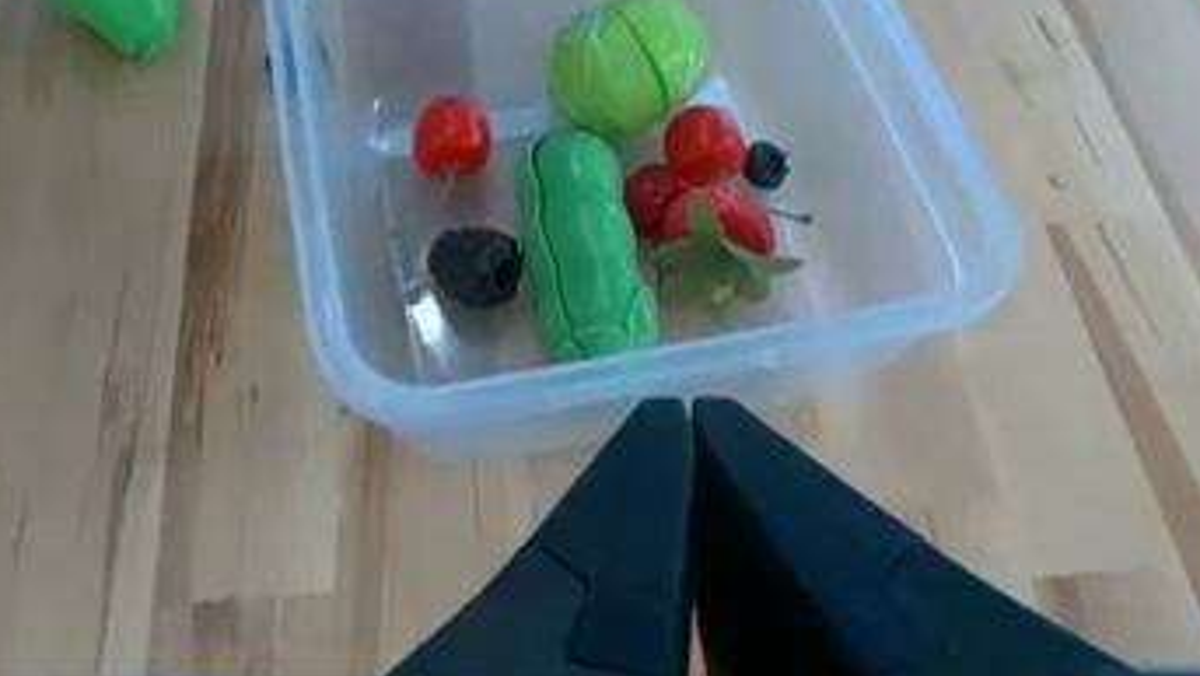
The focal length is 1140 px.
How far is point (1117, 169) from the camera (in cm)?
38.7
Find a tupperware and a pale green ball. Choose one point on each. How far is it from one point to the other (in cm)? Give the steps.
Tupperware: at (939, 145), depth ≈ 29.6 cm
Pale green ball: at (631, 64), depth ≈ 34.0 cm
Offset across the image ≈ 8.3 cm
Depth offset = 34.0 - 29.6 = 4.4 cm
Total distance = √(offset across the image² + depth offset²) = √(8.3² + 4.4²) = 9.4 cm
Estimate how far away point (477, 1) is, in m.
0.35
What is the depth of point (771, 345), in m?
0.26
